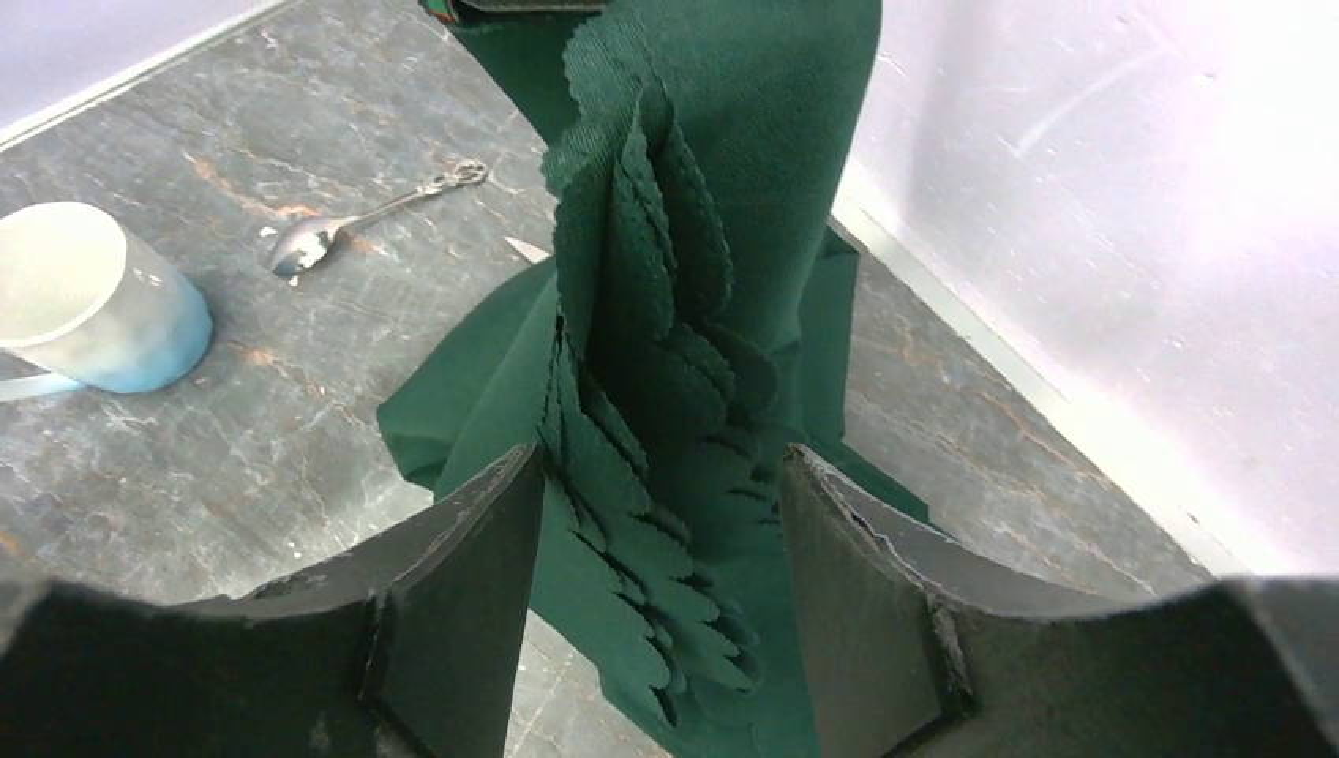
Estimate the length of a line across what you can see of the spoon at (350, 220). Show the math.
Real size ≈ 15.5 cm
Opposite edges: (268, 263), (468, 161)
Size in the image = √((468 - 268)² + (263 - 161)²) = 225 px
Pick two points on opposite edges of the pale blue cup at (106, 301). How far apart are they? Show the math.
Real size ≈ 10.5 cm
Opposite edges: (106, 213), (106, 390)
Size in the image = 390 - 213 = 177 px
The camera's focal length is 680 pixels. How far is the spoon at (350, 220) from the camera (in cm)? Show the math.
Distance = focal length · real size / size in the image = 680 · 15.5 / 225 = 46.8 cm
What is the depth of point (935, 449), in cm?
42.6
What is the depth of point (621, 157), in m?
0.106
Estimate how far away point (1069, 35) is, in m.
0.315
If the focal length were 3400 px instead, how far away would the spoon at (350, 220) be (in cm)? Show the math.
Distance = focal length · real size / size in the image = 3400 · 15.5 / 225 = 234.2 cm
